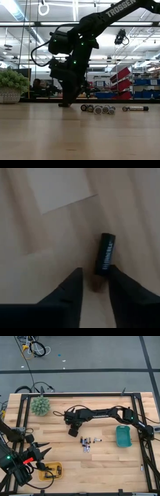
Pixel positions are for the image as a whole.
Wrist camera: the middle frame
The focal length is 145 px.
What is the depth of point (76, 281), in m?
0.079
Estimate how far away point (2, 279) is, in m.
0.096
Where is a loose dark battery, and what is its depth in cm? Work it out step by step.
Position in the image: (106, 252)
Edge pixels: (100, 275), (109, 233)
Apparent size = sqrt((109 - 100)^2 + (275 - 233)^2) = 43 px
Physical size ≈ 2.6 cm
Distance = focal length * physical size / apparent size = 145 * 2.6 / 43 = 8.8 cm
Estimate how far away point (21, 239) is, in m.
0.092
